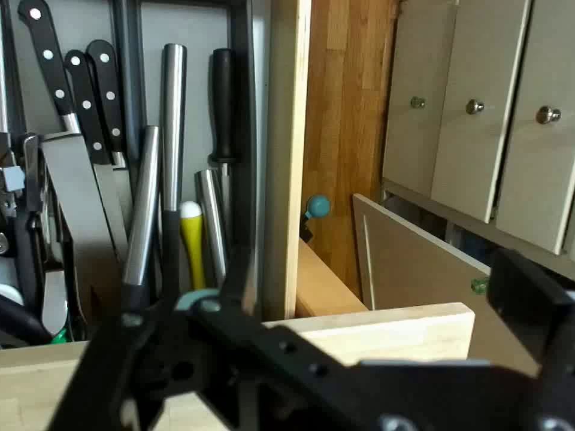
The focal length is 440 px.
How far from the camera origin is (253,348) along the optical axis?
9.1 cm

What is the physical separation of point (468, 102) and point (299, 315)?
0.696 meters

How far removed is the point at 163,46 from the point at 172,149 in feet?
0.330

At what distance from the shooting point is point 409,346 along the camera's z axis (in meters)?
0.382

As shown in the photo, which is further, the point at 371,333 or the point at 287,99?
the point at 287,99

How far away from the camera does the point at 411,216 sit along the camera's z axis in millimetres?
1221

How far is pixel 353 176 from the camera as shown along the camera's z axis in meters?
1.324

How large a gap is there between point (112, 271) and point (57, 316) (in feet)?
0.224

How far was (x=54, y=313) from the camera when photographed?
17.27 inches

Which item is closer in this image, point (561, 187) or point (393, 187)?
point (561, 187)

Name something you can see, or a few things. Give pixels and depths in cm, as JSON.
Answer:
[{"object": "dark tray", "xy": [244, 78], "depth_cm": 42.9}]

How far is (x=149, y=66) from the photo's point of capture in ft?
1.398

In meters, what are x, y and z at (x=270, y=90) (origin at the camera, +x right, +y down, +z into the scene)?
(-0.017, -0.124, 0.436)

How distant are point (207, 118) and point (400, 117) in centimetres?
86.0

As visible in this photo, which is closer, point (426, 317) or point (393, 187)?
point (426, 317)

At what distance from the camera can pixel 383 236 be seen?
1126 mm

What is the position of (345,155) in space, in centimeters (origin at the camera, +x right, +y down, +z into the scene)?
(17.0, -17.8, 129.9)

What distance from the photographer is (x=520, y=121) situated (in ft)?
2.651
